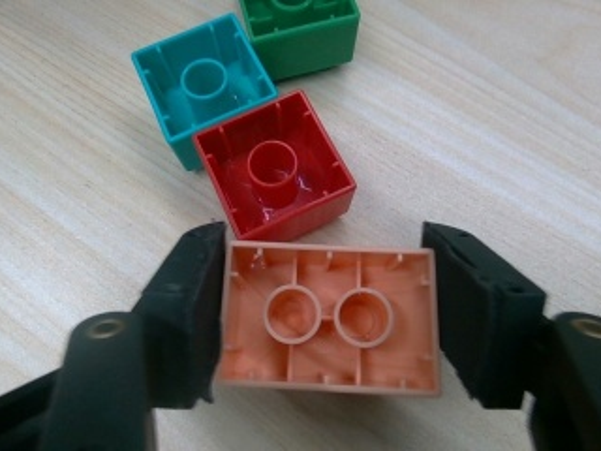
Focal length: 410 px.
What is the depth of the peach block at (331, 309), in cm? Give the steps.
Physical size ≈ 2.5 cm
Edges: (328, 386), (335, 249)
Size in the image = √((335 - 328)² + (386 - 249)²) = 137 px
Distance from the camera = focal length · physical size / size in the image = 410 · 2.5 / 137 = 7.5 cm
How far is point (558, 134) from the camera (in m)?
0.128
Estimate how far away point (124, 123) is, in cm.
13.4
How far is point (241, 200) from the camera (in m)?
0.111
